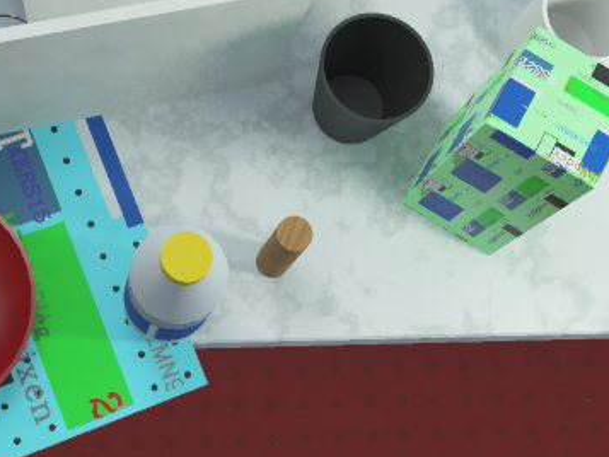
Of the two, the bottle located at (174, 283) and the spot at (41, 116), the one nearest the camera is the bottle located at (174, 283).
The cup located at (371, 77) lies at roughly 92.9 cm from the camera.
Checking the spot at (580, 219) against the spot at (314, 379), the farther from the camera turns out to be the spot at (314, 379).
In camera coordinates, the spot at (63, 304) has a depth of 86.1 cm.
